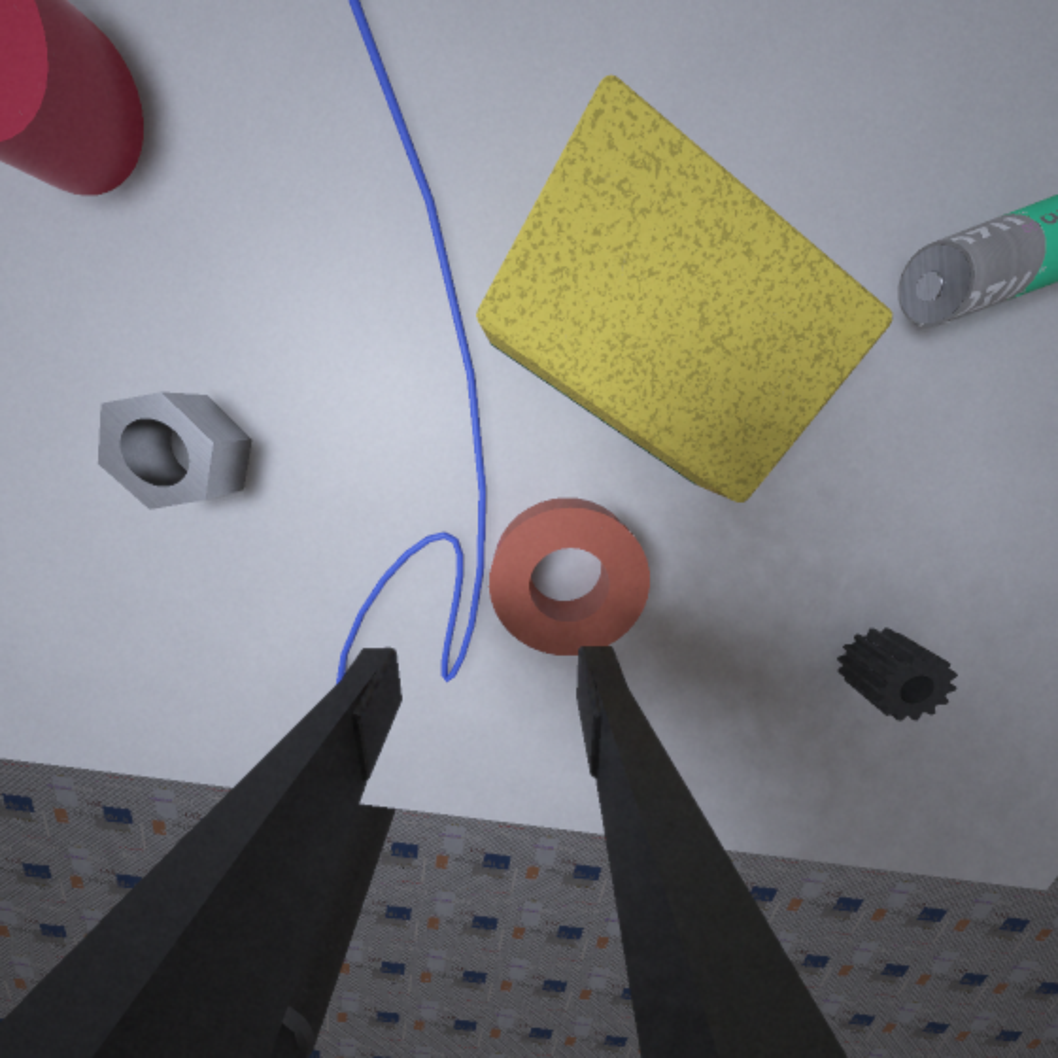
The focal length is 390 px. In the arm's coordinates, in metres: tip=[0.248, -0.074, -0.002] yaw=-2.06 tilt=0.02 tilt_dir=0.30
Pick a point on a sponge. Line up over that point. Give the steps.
Sponge: pixel (675, 301)
Where the gripper would land: (502, 591)
Gap right in the image ≈ 0.052 m
Gap up in the image ≈ 0.098 m
Image right, in the arm's axes = (cos(yaw), sin(yaw)) = (cos(-2.06), sin(-2.06)) = (-0.470, -0.883)
Image up, in the arm's axes = (-sin(yaw), cos(yaw)) = (0.883, -0.470)
Move = gap right * image right + gap up * image up = 0.052 * (-0.470, -0.883) + 0.098 * (0.883, -0.470) = (0.062, -0.092) m
New position = tip + move = (0.248, -0.074) + (0.062, -0.092) = (0.310, -0.166) m
Length of the move = sqrt(0.062^2 + (-0.092)^2) = 0.111 m
Lined up before moving (within 0.02 m)? 0.111 >= 0.02, so no
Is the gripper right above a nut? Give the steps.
Nut: pixel (153, 456)
Where the gripper would land: (502, 591)
Gap right in the image ≈ -0.136 m
Gap up in the image ≈ 0.051 m
Image right, in the arm's axes = (cos(yaw), sin(yaw)) = (cos(-2.06), sin(-2.06)) = (-0.470, -0.883)
Image up, in the arm's axes = (-sin(yaw), cos(yaw)) = (0.883, -0.470)
Move = gap right * image right + gap up * image up = -0.136 * (-0.470, -0.883) + 0.051 * (0.883, -0.470) = (0.109, 0.096) m
New position = tip + move = (0.248, -0.074) + (0.109, 0.096) = (0.357, 0.022) m
Length of the move = sqrt(0.109^2 + 0.096^2) = 0.145 m
Lined up (within 0.02 m)? 0.145 >= 0.02, so no
